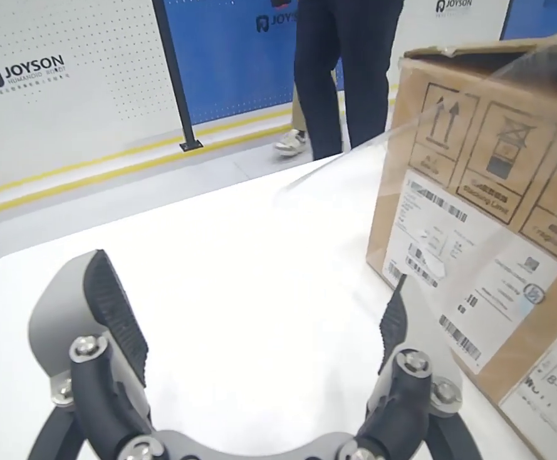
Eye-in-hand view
Input: Out of the spot at (x=495, y=413) and the spot at (x=221, y=22), which one is the farther away? Answer in a sentence.
Output: For the spot at (x=495, y=413) versus the spot at (x=221, y=22), the deeper object is the spot at (x=221, y=22).
Input: Please report the distance between the lens and the spot at (x=300, y=377). (in centimeters) Round it. Answer in a sentence.
Output: The scene depth at the spot at (x=300, y=377) is 20 centimetres.
Input: How far is the spot at (x=169, y=153) from me, looking through this camera, in centimeters? Round it. Answer in a sentence.
Output: The depth of the spot at (x=169, y=153) is 192 centimetres.
